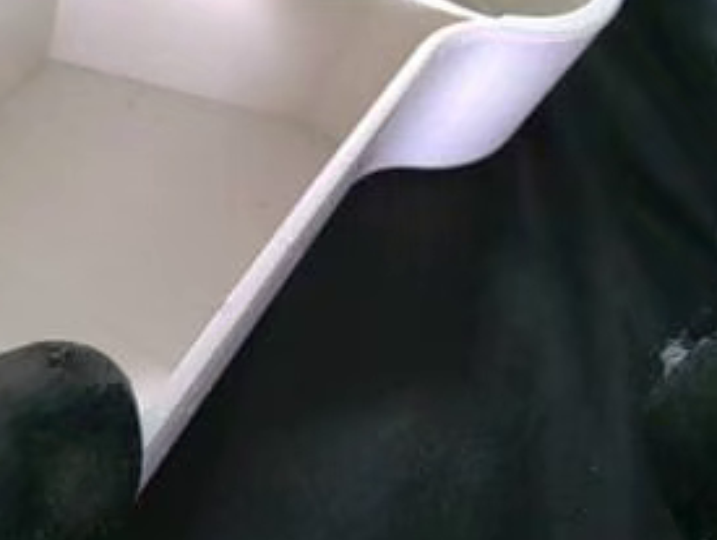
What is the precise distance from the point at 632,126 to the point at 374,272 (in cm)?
8.0

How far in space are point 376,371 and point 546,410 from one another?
2.9 centimetres

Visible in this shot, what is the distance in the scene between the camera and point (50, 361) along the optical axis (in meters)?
0.09

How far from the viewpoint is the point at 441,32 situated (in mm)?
168

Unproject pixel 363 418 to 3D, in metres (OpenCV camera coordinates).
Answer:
(0.001, 0.023, 0.165)

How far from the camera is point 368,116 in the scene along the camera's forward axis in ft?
0.51

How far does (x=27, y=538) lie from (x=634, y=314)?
148mm

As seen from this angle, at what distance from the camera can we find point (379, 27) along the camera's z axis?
0.17 metres

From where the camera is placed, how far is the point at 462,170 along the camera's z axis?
8.10 inches

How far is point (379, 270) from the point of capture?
184 mm

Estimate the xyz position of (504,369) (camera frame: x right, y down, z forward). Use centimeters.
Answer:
(2.4, 1.7, 18.0)

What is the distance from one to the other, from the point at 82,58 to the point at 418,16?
0.06 meters

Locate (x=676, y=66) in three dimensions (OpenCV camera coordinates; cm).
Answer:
(7.2, -4.5, 24.8)

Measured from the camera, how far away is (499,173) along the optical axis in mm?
209

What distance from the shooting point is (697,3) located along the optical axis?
0.861 ft

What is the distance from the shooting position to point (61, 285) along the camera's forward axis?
0.15 m

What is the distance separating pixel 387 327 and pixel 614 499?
46 mm

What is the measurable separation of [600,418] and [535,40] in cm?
6.3
